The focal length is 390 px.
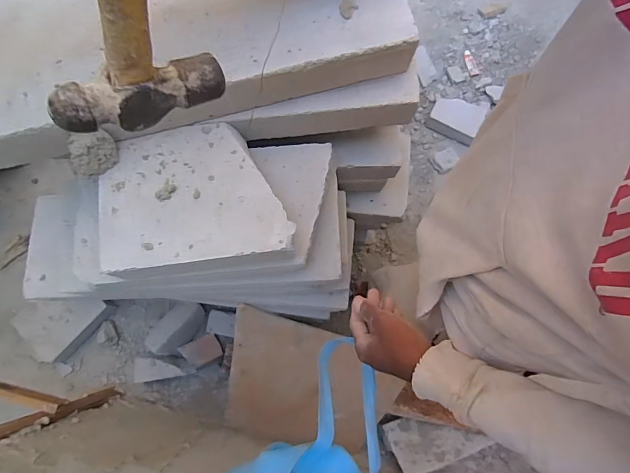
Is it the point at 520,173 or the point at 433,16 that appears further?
the point at 433,16

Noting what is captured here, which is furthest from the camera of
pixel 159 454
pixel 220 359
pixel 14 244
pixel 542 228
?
pixel 14 244

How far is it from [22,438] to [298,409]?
635 millimetres

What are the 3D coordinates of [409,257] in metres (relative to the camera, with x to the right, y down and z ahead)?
(0.353, 0.076, 1.422)

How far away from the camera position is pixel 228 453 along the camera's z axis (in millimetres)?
1071

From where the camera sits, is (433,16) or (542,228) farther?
(433,16)

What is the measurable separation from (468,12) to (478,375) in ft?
5.891

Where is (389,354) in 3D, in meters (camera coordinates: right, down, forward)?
(0.090, 0.142, 0.463)

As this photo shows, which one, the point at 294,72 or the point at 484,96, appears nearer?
the point at 294,72

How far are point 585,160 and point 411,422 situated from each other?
1.146m

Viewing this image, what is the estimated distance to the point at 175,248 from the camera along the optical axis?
0.523m

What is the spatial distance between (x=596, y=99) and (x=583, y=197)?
0.244 ft

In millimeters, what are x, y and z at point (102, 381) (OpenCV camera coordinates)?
(-714, 488, 1351)

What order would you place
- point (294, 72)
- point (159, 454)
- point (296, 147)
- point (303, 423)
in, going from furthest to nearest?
point (303, 423) → point (159, 454) → point (296, 147) → point (294, 72)

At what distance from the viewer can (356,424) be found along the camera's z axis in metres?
1.089

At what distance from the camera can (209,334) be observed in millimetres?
1313

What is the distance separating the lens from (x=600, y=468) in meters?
0.314

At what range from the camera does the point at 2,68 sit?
19.47 inches

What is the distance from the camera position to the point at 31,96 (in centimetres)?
48.5

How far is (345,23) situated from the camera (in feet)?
1.676

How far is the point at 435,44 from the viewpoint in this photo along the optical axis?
168.7 cm

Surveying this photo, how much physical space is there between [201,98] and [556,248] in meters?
0.293

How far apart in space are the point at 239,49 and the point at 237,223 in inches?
8.78
